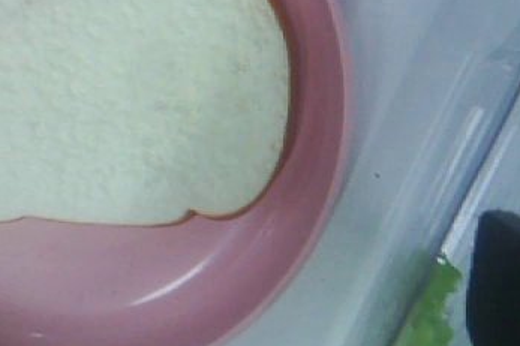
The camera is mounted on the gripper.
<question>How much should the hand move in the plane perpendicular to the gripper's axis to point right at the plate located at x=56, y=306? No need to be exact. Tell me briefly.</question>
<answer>49mm to the left and 111mm down, roughly.</answer>
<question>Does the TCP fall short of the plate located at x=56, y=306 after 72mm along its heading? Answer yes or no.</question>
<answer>Yes.</answer>
